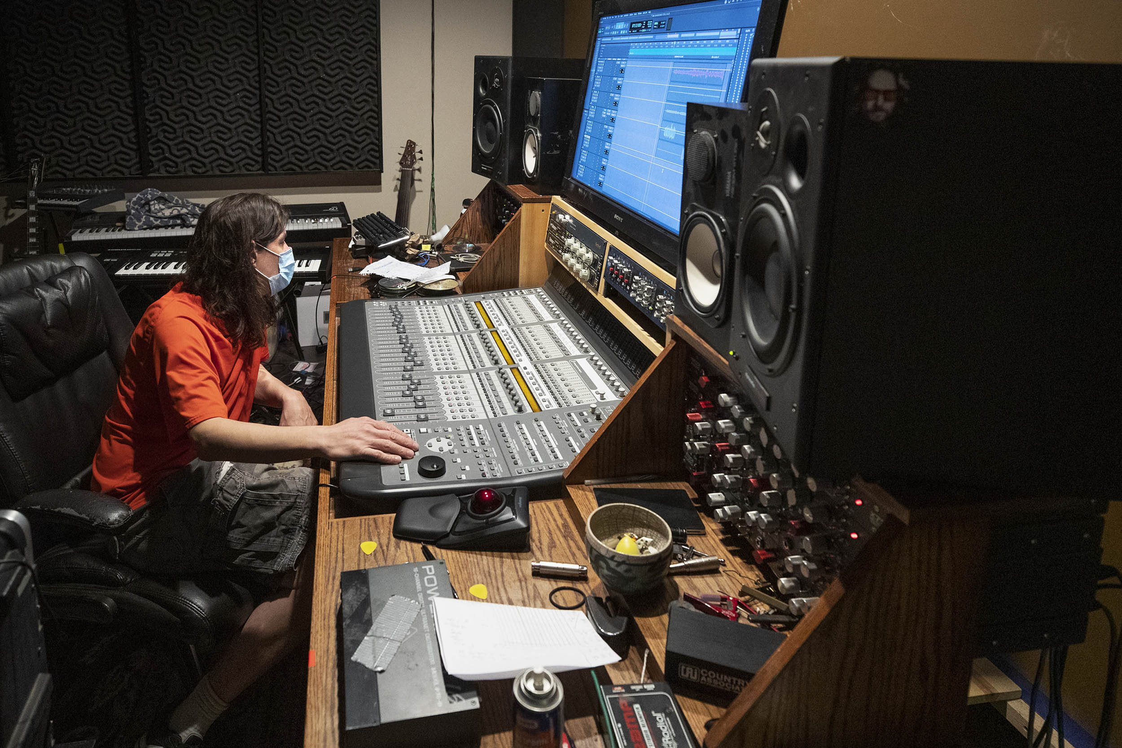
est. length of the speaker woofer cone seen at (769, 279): 0.2 metres
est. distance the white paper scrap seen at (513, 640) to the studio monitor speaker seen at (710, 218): 0.6 metres
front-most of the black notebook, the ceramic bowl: The ceramic bowl
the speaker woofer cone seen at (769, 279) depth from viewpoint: 1.1 metres
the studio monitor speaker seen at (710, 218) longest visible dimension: 0.3 metres
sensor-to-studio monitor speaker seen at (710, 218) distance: 1.2 metres
